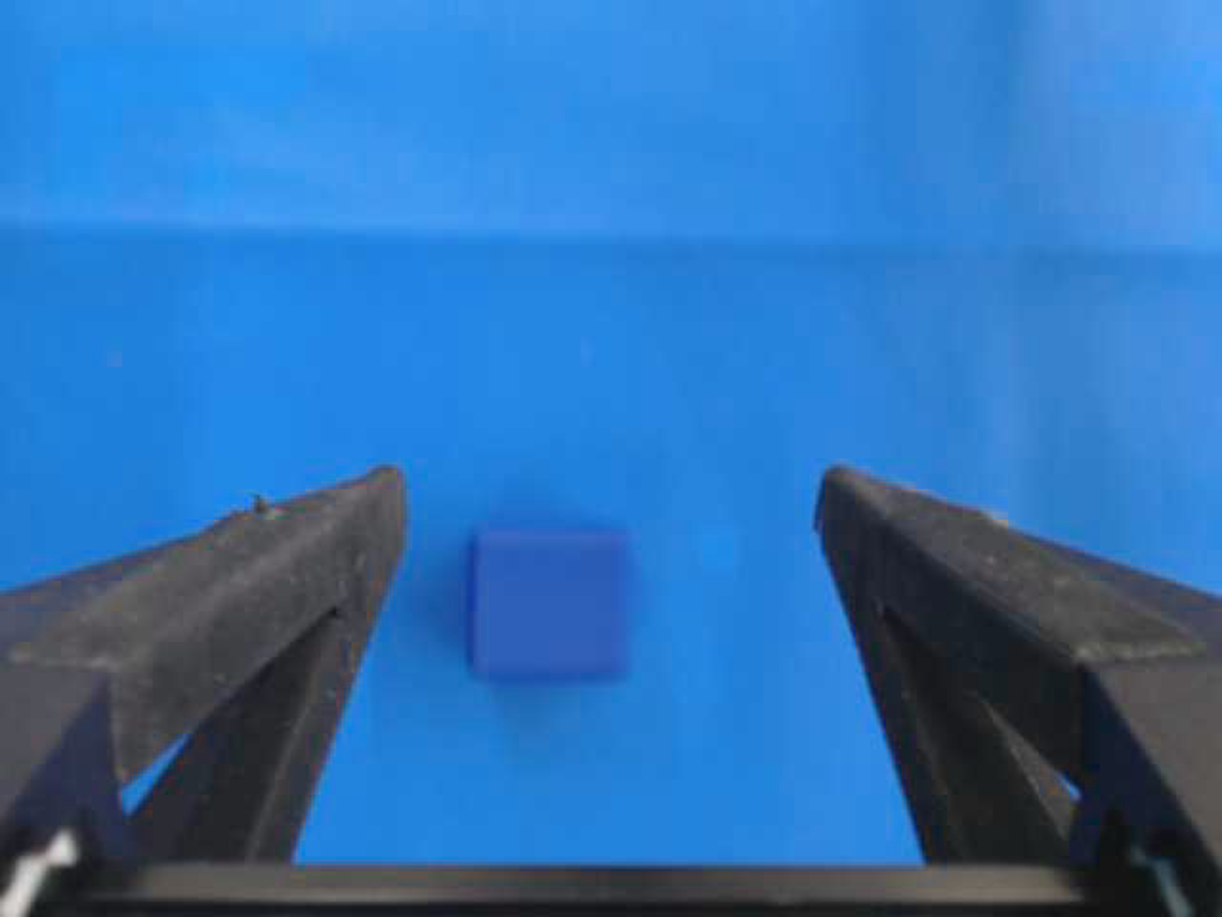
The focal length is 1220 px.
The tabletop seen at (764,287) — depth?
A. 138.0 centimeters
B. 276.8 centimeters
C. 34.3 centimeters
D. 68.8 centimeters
C. 34.3 centimeters
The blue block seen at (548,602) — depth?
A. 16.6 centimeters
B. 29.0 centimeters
B. 29.0 centimeters
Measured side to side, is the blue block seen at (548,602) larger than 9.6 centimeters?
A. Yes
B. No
B. No
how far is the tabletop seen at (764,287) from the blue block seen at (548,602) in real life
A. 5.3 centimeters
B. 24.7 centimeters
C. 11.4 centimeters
C. 11.4 centimeters
